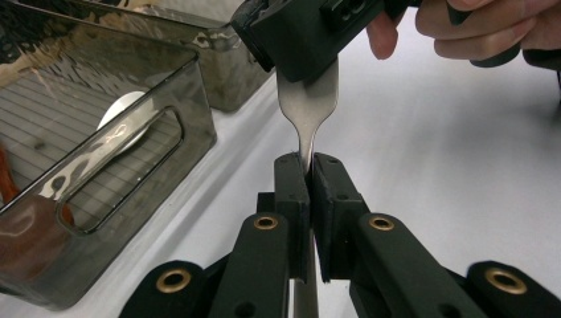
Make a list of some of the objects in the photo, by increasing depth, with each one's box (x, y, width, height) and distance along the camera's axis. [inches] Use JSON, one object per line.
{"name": "brown wooden utensil", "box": [0, 143, 74, 138], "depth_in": 4.8}
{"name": "clear gray plastic bin", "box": [0, 1, 216, 308], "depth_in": 8.8}
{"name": "clear gray plastic bin", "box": [17, 0, 253, 113], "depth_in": 9.1}

